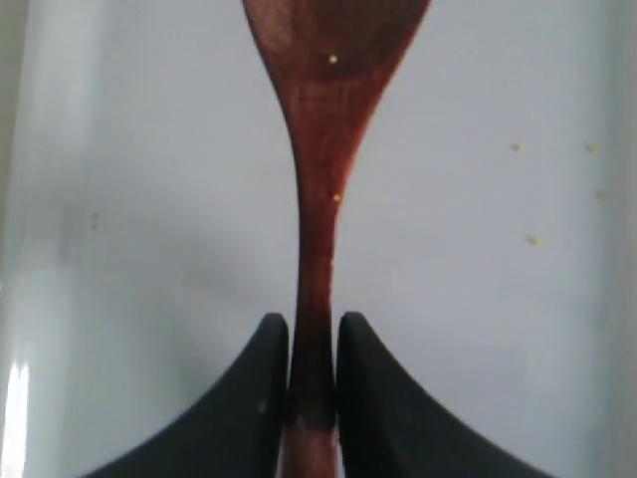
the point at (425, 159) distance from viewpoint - 6 in
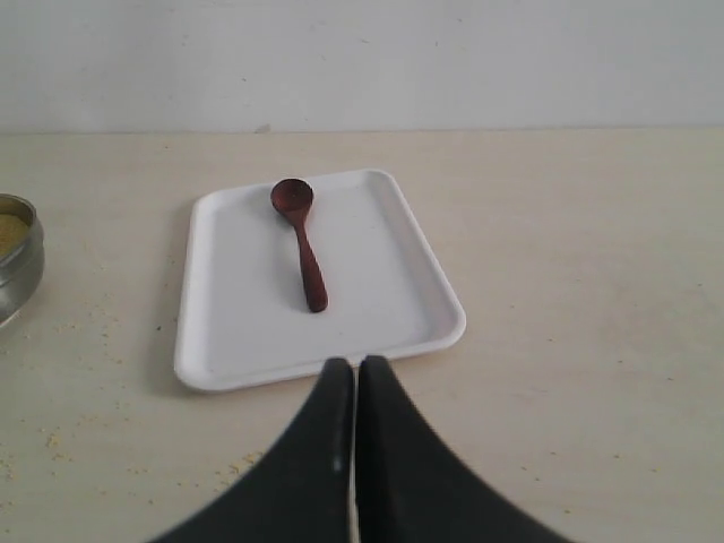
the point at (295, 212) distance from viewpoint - 20 in
